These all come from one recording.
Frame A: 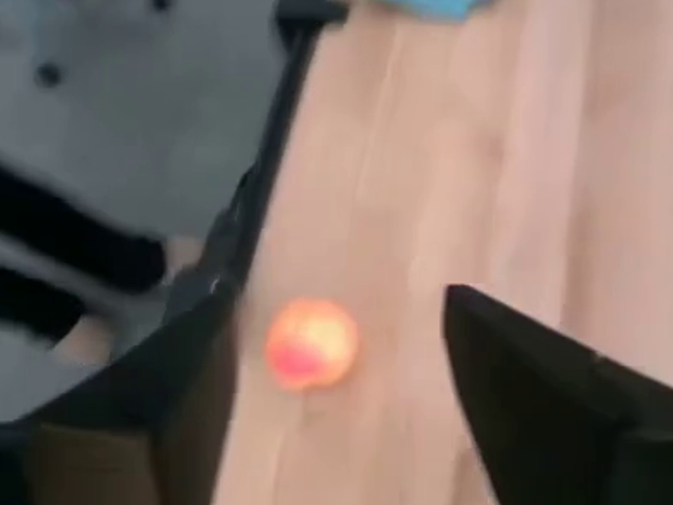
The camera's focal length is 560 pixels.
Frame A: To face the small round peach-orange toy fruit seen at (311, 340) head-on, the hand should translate 0.3 centimetres to the left and 11.9 centimetres down.
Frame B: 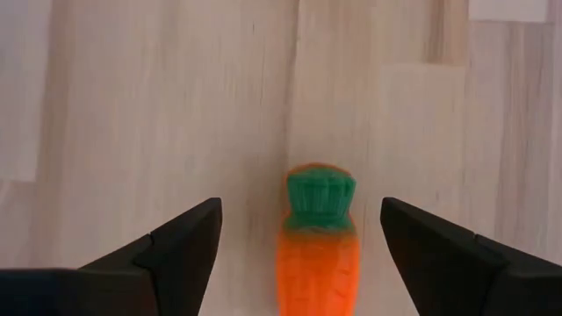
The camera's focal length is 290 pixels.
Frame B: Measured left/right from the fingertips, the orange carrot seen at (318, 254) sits 0.6 centimetres to the right.
